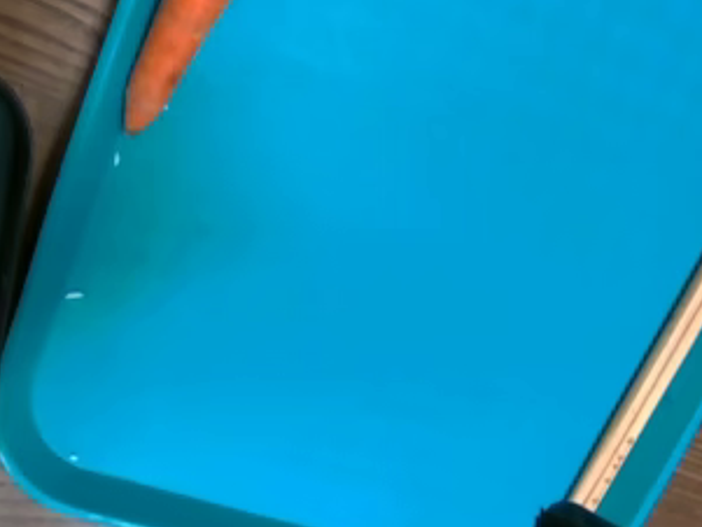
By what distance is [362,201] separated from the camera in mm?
311

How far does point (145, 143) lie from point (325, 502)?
0.181 metres

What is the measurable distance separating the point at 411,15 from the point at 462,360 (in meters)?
0.148

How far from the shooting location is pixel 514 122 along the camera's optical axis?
0.321 m

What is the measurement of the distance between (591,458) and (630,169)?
0.137 m

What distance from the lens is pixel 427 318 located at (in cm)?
33.6

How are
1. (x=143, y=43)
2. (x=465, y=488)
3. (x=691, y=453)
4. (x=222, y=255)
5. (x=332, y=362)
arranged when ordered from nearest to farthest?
(x=143, y=43)
(x=222, y=255)
(x=332, y=362)
(x=465, y=488)
(x=691, y=453)

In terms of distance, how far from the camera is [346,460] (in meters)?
0.343

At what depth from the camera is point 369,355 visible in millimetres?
332

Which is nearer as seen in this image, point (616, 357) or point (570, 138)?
point (570, 138)

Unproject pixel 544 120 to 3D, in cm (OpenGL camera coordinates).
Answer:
(7.6, 5.8, -32.5)

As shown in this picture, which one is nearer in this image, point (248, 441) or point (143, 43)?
point (143, 43)

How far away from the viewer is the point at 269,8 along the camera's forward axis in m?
0.276

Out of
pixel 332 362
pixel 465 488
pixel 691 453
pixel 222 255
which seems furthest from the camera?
pixel 691 453

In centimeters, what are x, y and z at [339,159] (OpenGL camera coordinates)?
(-0.6, 4.1, -30.2)

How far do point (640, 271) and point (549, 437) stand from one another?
0.281ft

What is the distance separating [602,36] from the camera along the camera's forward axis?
1.059 ft

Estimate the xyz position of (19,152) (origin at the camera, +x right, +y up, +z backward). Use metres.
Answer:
(-0.119, 0.040, -0.257)

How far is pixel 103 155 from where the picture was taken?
0.268 meters

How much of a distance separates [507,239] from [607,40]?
0.087m

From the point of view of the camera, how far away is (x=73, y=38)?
0.258 meters

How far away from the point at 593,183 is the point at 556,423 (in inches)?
4.42

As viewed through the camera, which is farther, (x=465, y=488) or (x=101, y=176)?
(x=465, y=488)
